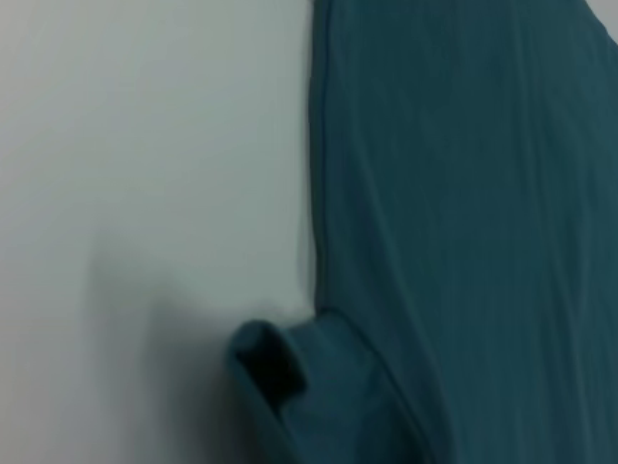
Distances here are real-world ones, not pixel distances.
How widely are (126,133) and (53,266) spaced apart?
4.9 centimetres

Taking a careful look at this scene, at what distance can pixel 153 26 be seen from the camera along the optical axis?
0.25 m

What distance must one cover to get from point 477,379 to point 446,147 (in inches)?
4.17

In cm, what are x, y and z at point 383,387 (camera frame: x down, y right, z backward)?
(4.6, 2.2, -25.8)

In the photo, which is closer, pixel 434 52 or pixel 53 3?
pixel 53 3

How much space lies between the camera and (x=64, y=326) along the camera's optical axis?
0.18 m

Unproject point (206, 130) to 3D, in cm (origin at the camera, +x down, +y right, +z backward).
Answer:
(-2.9, -2.9, -24.9)

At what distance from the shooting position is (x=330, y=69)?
31.8 centimetres

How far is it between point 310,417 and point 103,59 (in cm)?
10.9

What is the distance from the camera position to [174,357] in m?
0.20

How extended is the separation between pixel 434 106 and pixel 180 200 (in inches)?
7.12

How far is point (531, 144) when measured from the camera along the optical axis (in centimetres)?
46.1

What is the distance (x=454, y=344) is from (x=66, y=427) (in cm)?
16.9

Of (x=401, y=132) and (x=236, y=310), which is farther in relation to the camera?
(x=401, y=132)

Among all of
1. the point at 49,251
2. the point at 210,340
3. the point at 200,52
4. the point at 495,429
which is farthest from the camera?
the point at 495,429

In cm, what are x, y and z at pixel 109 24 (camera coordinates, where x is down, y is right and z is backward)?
(-5.6, -5.4, -23.2)

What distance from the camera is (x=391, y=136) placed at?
335 mm

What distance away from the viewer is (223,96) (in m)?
0.26

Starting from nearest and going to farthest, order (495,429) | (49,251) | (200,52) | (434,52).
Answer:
(49,251) < (200,52) < (495,429) < (434,52)

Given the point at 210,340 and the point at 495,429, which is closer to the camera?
the point at 210,340

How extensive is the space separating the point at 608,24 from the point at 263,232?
0.56 meters

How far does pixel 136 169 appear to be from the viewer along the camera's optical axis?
0.22 meters

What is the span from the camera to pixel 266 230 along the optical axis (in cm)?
25.4
